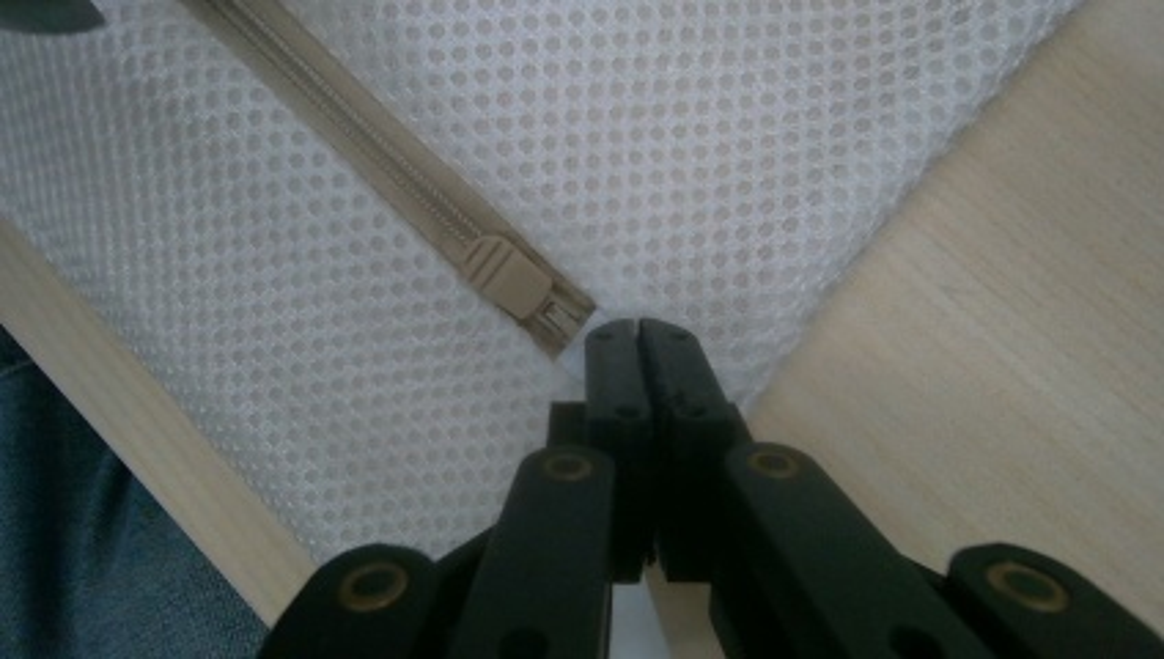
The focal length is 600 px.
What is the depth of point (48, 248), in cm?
13.3
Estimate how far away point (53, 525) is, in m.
0.168
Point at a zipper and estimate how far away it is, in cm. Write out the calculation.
Pixel: (413, 182)
Opposite edges: (369, 180), (412, 134)
Size in pixels = sqrt((412 - 369)^2 + (180 - 134)^2) = 63 px
Physical size ≈ 1.2 cm
Distance from the camera = focal length * physical size / size in pixels = 600 * 1.2 / 63 = 11.4 cm
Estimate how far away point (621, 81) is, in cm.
11.2
